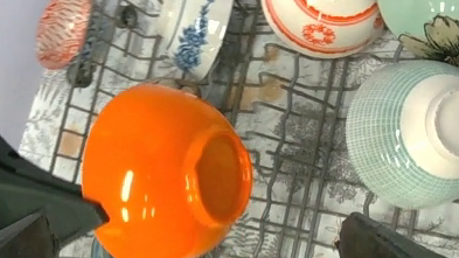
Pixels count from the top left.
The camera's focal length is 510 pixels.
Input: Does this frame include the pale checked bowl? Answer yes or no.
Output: yes
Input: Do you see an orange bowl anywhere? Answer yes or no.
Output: yes
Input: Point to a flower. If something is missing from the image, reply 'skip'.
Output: 458,42
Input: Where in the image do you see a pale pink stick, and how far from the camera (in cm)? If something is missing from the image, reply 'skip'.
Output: skip
